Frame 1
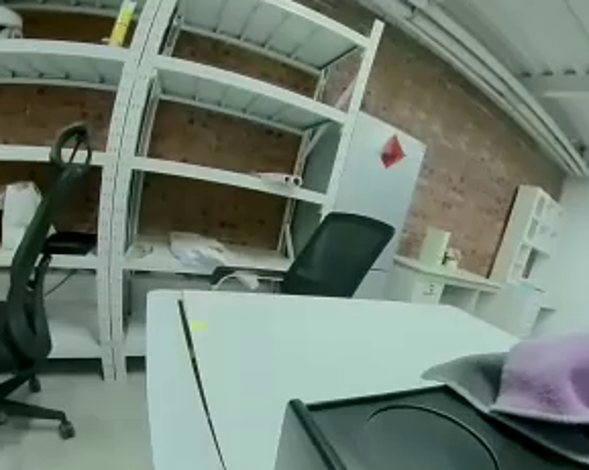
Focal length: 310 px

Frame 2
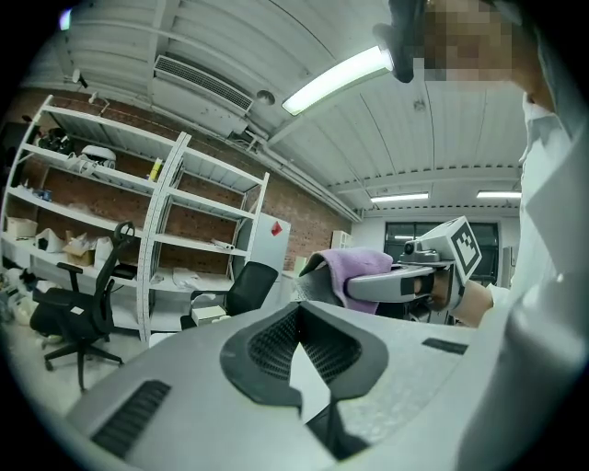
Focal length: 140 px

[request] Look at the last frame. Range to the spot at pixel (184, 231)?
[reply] approx. 1.5 m
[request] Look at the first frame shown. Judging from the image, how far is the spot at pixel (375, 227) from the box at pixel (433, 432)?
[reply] approx. 1.0 m
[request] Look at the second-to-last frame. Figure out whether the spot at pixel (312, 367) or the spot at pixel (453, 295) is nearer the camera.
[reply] the spot at pixel (312, 367)
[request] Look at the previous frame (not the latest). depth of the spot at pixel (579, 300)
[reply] approx. 3.0 m
